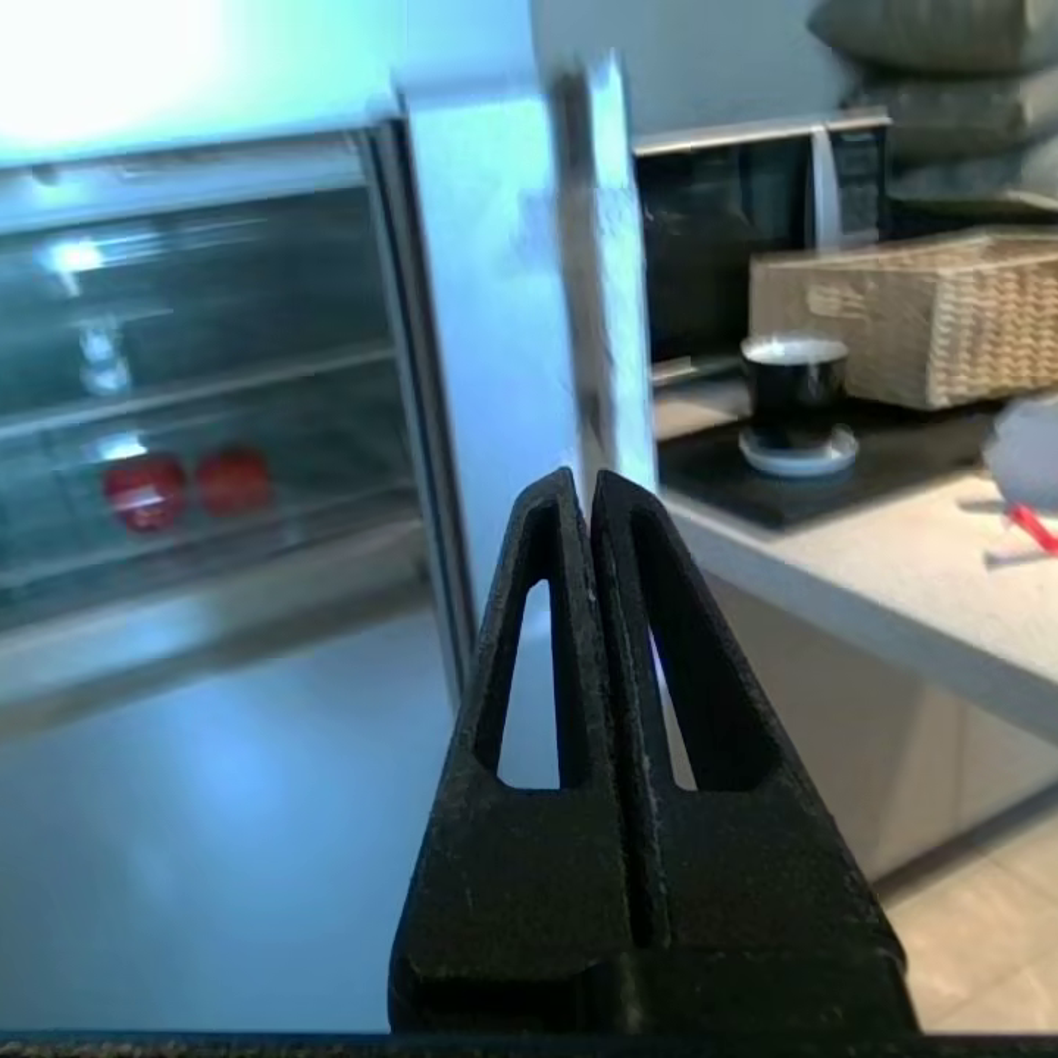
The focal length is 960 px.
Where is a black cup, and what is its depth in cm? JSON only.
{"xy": [792, 362], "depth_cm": 82.8}
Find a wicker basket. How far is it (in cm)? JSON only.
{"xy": [969, 313], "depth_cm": 91.6}
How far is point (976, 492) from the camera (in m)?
0.787
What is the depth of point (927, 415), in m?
0.964
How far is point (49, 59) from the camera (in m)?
0.619
